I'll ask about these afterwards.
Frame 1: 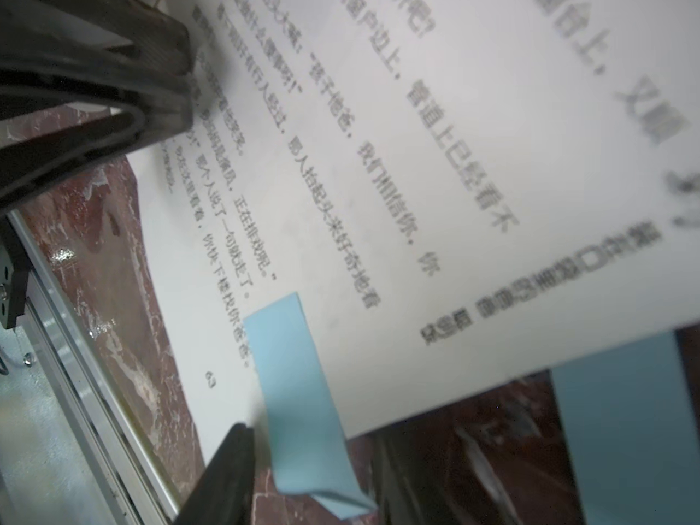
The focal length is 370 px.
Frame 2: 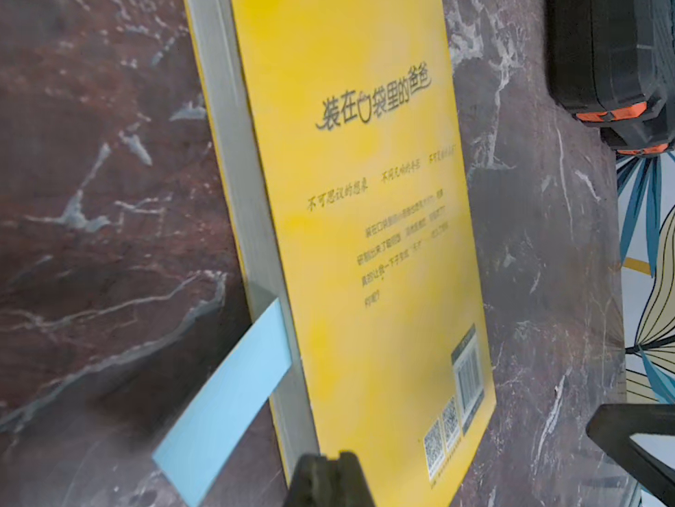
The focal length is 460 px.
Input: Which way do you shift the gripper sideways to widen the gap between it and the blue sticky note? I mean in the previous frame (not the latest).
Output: left
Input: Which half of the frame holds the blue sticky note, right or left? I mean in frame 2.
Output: left
